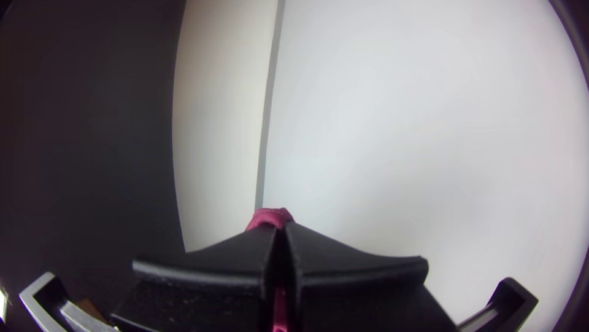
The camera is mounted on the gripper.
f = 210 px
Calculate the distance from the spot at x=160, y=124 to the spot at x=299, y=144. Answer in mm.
703 mm.
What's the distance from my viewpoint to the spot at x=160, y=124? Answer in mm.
871 mm.
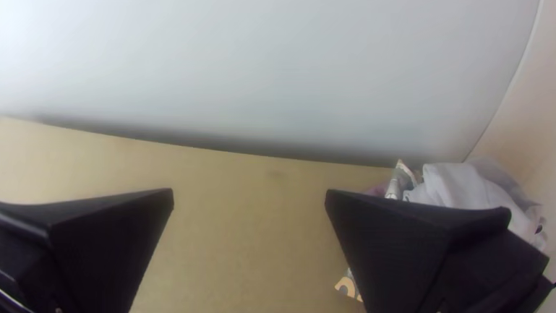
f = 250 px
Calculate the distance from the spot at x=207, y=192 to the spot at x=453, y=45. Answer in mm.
559 mm.
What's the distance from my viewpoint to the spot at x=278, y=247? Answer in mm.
348 mm.
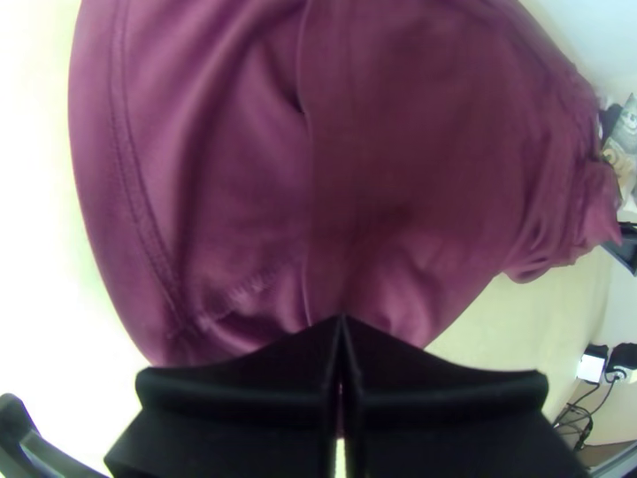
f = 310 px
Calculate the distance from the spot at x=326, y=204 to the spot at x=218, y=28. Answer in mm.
83 mm.
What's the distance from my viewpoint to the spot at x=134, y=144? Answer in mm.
84 mm.
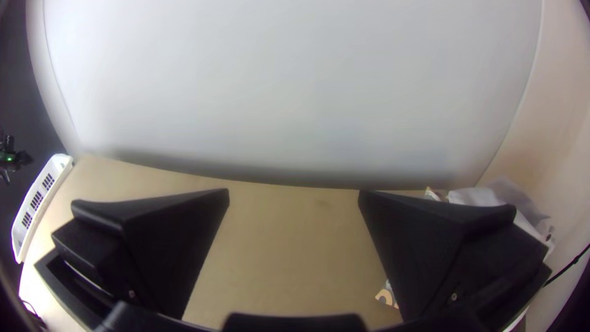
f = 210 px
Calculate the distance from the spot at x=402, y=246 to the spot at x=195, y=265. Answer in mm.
82 mm.
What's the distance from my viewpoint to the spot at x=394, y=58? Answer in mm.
363 mm.
